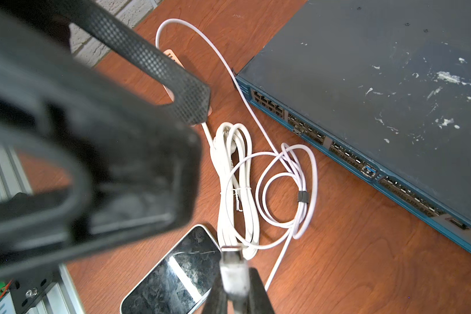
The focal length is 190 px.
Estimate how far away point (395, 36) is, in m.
0.266
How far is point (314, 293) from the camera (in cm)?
22.3
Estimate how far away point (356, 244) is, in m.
0.231
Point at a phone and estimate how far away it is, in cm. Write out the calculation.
Position in the image: (171, 292)
Endpoints: (151, 269), (194, 310)
Size in the image = √((194 - 151)² + (310 - 269)²) = 59 px
Actual size ≈ 7.8 cm
Depth = focal length × actual size / size in the image = 190 × 7.8 / 59 = 25.1 cm
